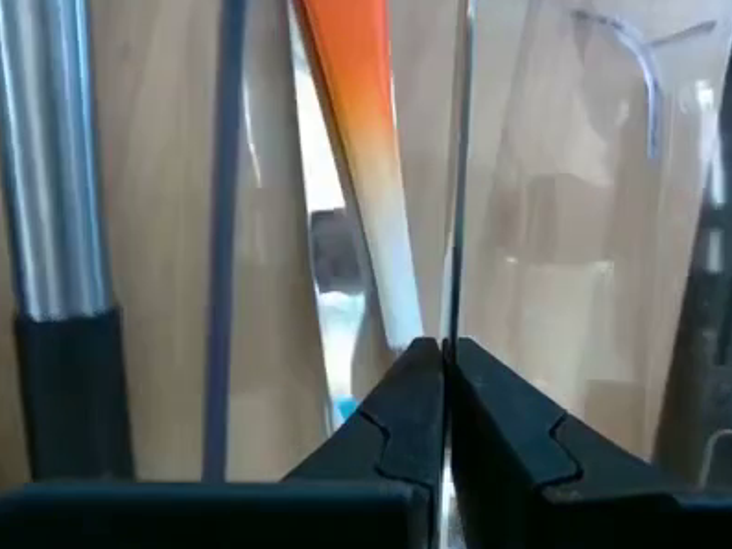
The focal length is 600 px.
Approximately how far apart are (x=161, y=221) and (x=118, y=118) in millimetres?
23

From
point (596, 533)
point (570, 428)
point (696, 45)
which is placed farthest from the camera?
point (696, 45)

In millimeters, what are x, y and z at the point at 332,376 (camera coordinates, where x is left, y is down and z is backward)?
(8, 26, -151)

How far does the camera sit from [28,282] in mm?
111

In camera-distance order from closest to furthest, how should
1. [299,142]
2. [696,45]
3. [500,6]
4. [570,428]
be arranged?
1. [570,428]
2. [299,142]
3. [500,6]
4. [696,45]

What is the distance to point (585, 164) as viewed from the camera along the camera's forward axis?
185 millimetres

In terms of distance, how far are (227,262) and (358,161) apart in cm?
3.9

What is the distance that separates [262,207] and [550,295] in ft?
0.310

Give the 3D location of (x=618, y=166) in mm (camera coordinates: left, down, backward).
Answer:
(-83, -35, -192)

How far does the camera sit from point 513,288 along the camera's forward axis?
0.176 meters

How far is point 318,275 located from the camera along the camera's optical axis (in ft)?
0.479

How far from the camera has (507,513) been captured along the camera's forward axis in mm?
67

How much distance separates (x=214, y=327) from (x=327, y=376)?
3.1cm

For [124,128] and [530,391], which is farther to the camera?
[124,128]

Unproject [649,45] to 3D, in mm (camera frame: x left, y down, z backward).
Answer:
(-93, -75, -191)

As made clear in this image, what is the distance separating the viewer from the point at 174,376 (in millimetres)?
136

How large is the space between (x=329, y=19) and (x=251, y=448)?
0.101m

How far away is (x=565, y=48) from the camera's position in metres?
0.175

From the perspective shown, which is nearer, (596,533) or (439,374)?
(596,533)

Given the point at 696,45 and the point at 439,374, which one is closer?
the point at 439,374

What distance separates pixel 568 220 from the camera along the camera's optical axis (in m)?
0.184

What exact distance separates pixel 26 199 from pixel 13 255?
1.1cm

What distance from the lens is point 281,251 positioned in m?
0.143
